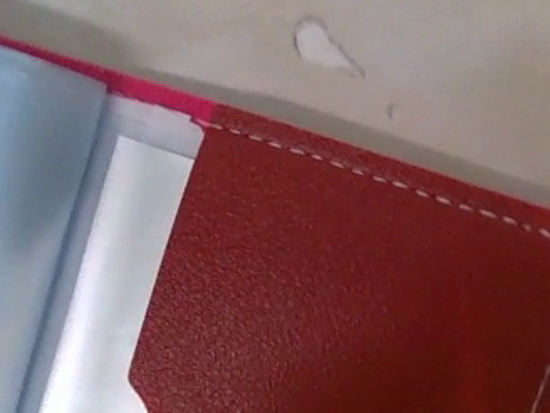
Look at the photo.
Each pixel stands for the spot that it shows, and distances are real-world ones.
The segment joining the spot at pixel (257, 120) and the spot at pixel (134, 318) has a length of 36 mm.
The segment joining the spot at pixel (272, 188) and the spot at pixel (341, 12) has a length of 27 mm.
The segment joining the spot at pixel (81, 187) and the spot at pixel (225, 156) has a length of 25 mm.
The range from the camera to the spot at pixel (257, 120) is 100 mm.
In camera coordinates, the spot at pixel (81, 187) has a depth of 108 mm.
